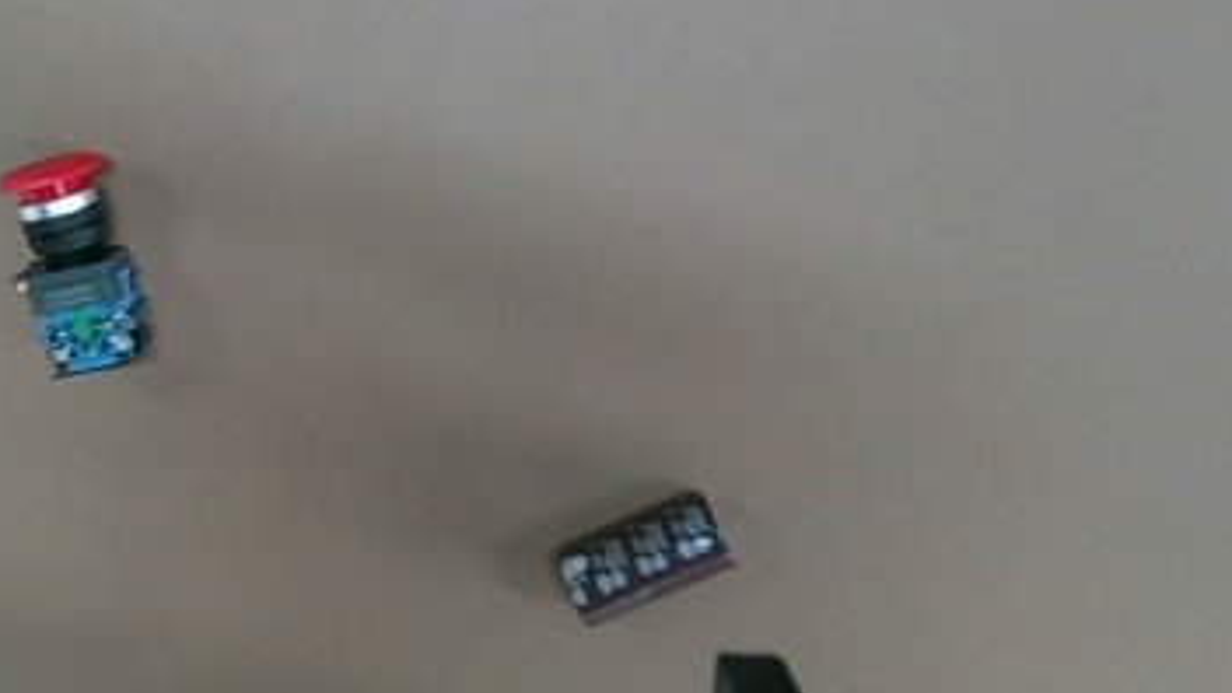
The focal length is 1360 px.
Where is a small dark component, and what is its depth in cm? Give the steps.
Location: (638, 558)
Edge pixels: (563, 591), (714, 525)
Size in pixels = √((714 - 563)² + (591 - 525)²) = 165 px
True size ≈ 6.2 cm
Distance from the camera = focal length × true size / size in pixels = 1360 × 6.2 / 165 = 51.1 cm
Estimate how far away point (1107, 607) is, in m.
0.524
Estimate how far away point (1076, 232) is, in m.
0.502
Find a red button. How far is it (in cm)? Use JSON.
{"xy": [64, 173], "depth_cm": 48.8}
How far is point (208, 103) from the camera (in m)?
0.508
